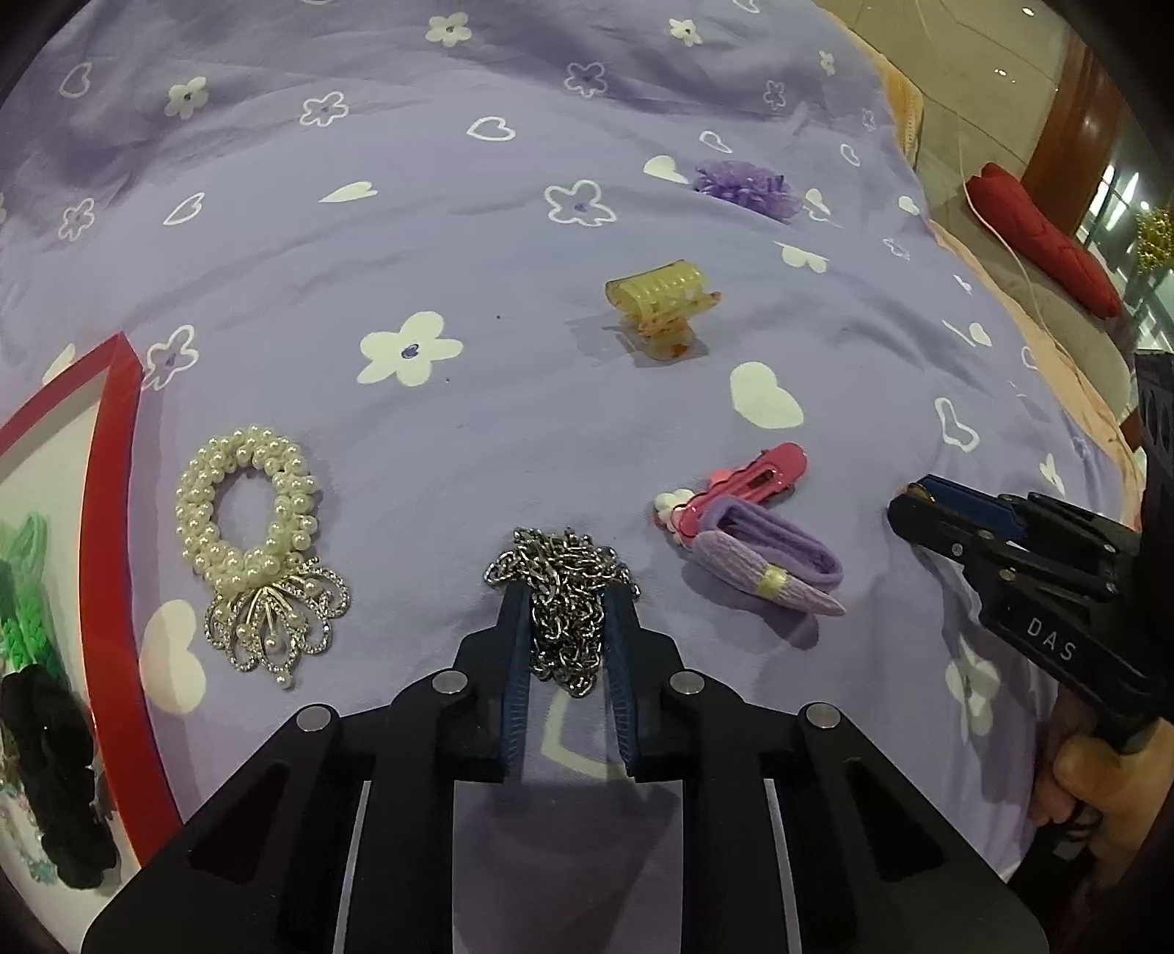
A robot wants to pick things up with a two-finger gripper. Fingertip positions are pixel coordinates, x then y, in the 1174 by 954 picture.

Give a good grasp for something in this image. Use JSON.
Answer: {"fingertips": [[630, 533], [858, 553]]}

